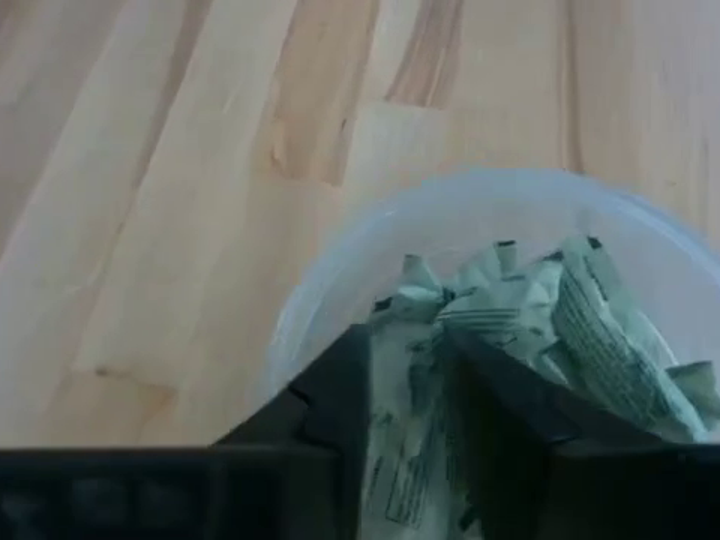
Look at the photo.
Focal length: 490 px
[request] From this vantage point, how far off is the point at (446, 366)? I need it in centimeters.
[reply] 10.0
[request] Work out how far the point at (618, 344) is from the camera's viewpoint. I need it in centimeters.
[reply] 9.9
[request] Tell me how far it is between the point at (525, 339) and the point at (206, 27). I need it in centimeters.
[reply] 23.1
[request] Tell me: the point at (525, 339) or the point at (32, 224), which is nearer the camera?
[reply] point at (525, 339)
